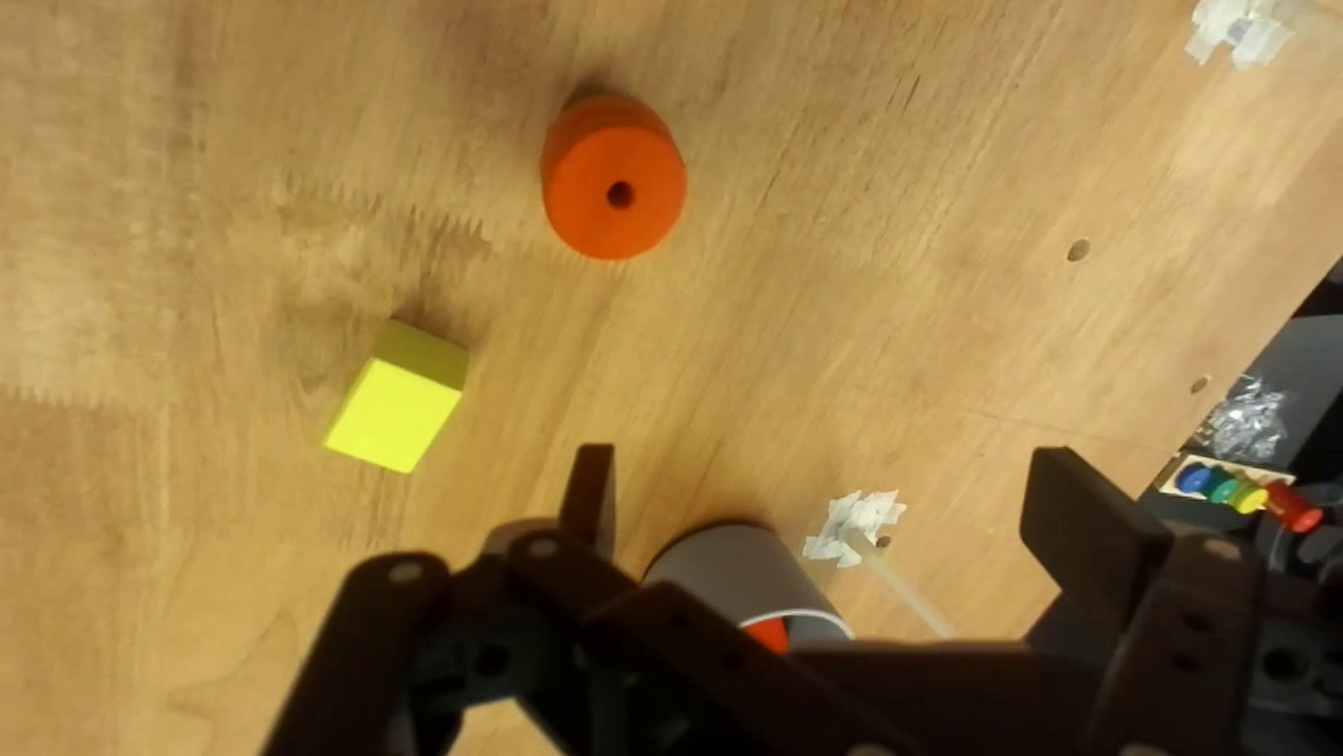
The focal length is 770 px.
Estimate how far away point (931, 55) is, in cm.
24.3
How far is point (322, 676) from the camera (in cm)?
8.8
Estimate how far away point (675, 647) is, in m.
0.087
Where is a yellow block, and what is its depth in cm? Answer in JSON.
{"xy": [403, 397], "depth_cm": 22.3}
